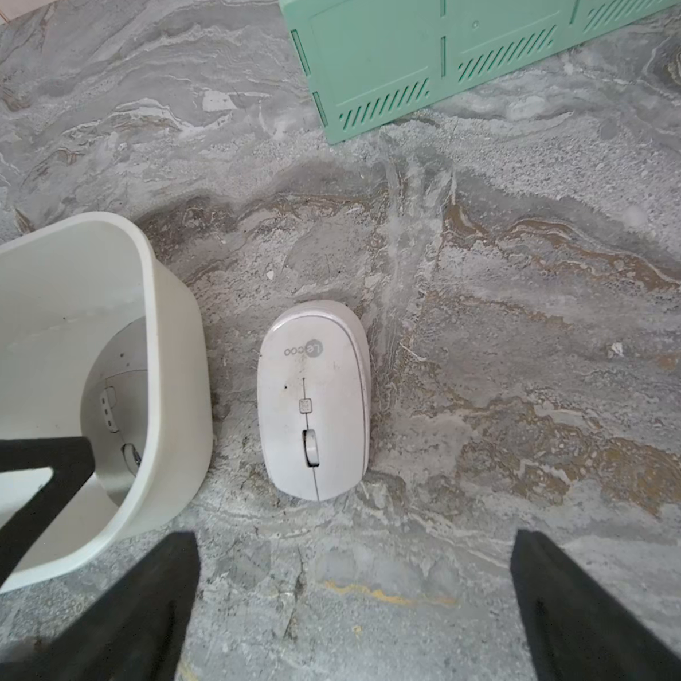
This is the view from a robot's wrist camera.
Let me know the depth of the white mouse at <313, 359>. Measure in millimetres. Answer: It's roughly 196 millimetres from the lens.
For a two-finger grasp, how wide is the white mouse at <313, 359> (millimetres)? Answer: 58 millimetres
